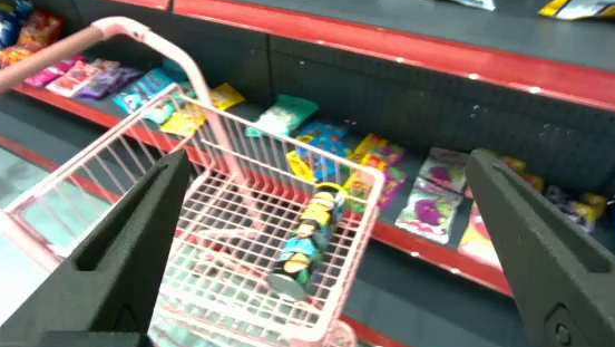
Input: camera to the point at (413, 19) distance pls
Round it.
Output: 54 centimetres
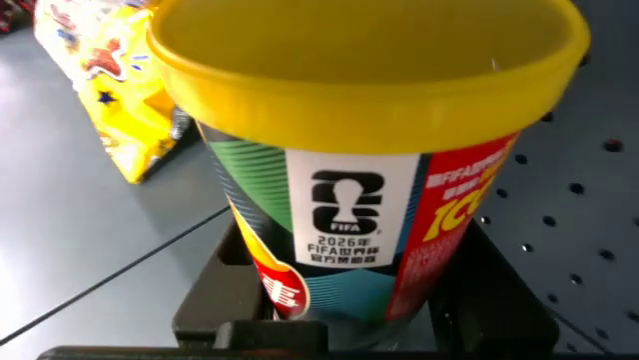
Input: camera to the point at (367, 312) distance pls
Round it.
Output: 8 centimetres
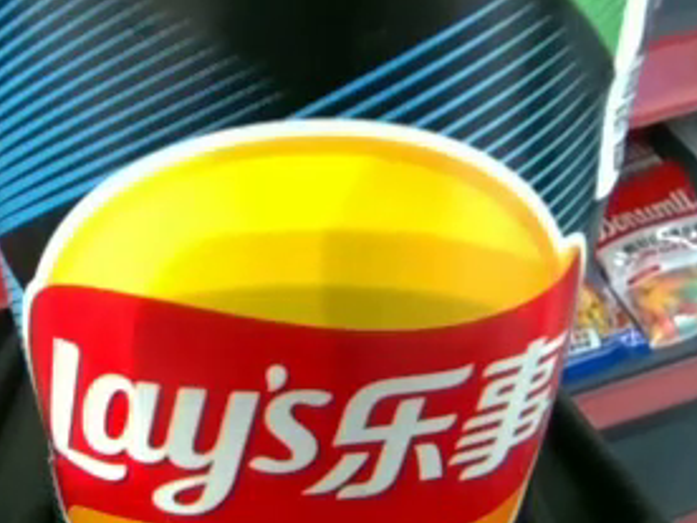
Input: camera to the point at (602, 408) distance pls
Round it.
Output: 80 centimetres
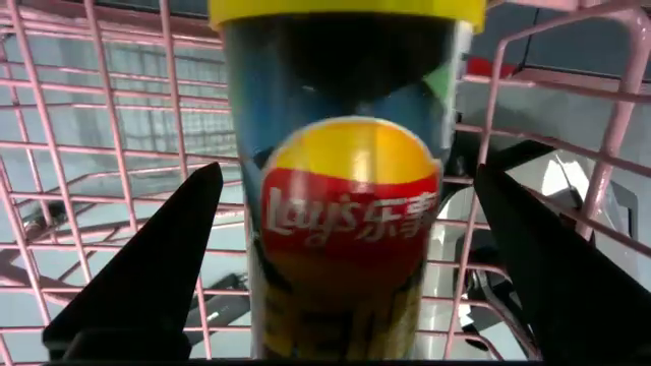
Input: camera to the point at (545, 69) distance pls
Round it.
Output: 66 centimetres
